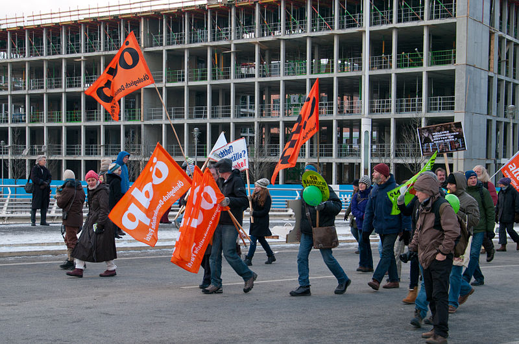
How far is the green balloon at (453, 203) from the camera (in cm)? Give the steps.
Edges: (446, 194), (458, 211)
Actual size ≈ 24.5 cm
Size in pixels = √((458 − 446)² + (211 − 194)²) = 21 px
Focal length ≈ 610 px
Distance = focal length × actual size ÷ size in pixels = 610 × 24.5 ÷ 21 = 711.7 cm
